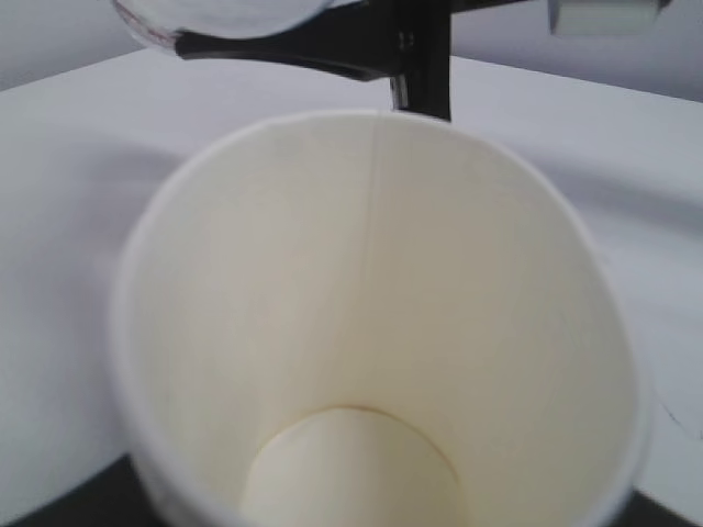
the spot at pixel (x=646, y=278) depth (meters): 0.360
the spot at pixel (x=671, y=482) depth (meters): 0.229
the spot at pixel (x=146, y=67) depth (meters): 0.517
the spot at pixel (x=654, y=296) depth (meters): 0.343
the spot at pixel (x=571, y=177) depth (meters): 0.477
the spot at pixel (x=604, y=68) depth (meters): 0.711
